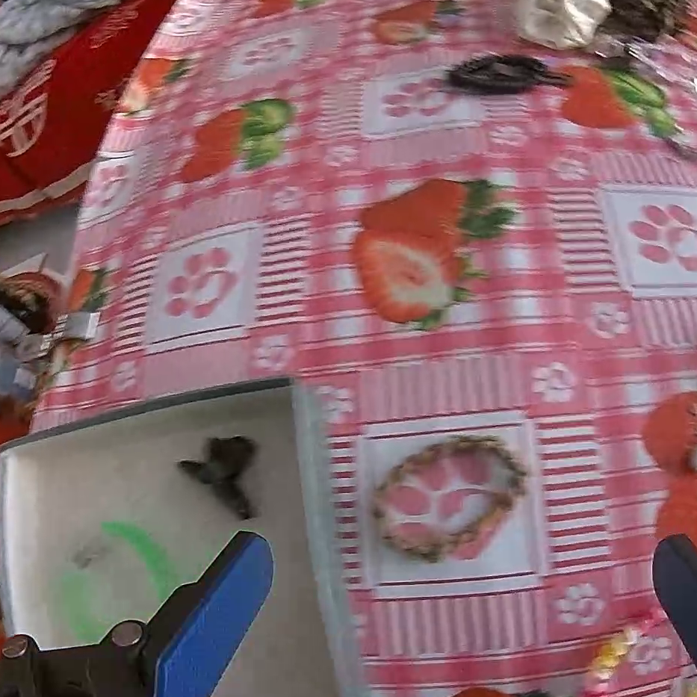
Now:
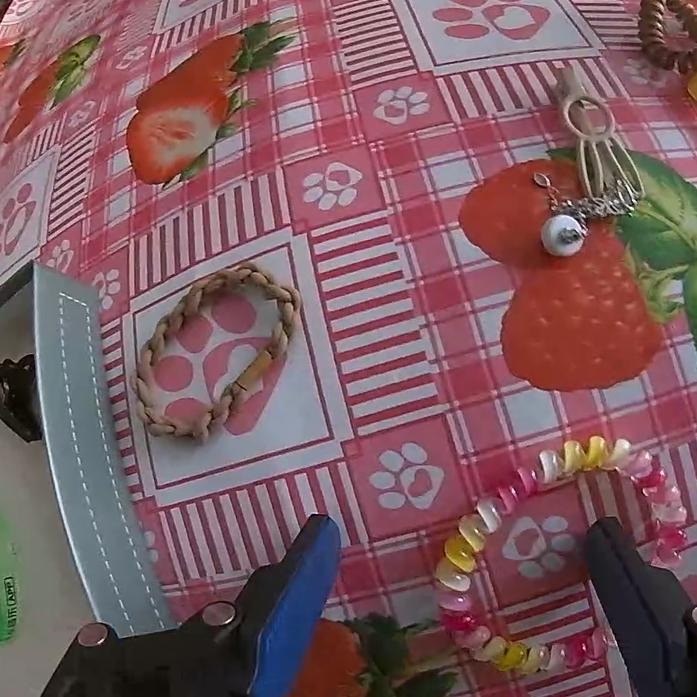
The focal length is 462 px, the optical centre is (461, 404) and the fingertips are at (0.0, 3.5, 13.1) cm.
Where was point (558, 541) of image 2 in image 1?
[661, 652]
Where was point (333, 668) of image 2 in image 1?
out of view
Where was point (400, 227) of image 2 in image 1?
[600, 430]
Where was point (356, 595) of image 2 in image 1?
[528, 677]
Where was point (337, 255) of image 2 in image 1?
[555, 442]
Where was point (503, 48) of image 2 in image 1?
[680, 279]
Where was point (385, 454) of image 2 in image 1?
[569, 588]
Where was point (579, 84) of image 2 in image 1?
out of view
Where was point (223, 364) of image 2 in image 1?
[457, 504]
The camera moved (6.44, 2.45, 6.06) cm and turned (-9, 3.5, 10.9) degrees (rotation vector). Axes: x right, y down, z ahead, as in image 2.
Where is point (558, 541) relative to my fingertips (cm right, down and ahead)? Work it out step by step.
Match in image 1: (661, 652)
Lens distortion: too large to triangulate
Depth by eye ≈ 12.2 cm
Right of the camera ≈ 2.7 cm
Down from the camera ≈ 3.8 cm
Offset = (right, down, depth) − fingertips = (2.7, 3.8, 12.2) − (0.0, 3.5, 13.1) = (2.7, 0.3, -0.9) cm
Would closing now pinch that exact spot? maybe
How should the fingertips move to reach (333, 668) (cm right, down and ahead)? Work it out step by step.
Match in image 1: out of view, so can't triangulate
Depth by eye ≈ 11.8 cm
Right of the camera ≈ -3.8 cm
Down from the camera ≈ 7.9 cm
Offset = (right, down, depth) − fingertips = (-3.8, 7.9, 11.8) − (0.0, 3.5, 13.1) = (-3.8, 4.4, -1.3) cm
Would closing now pinch that exact spot? no
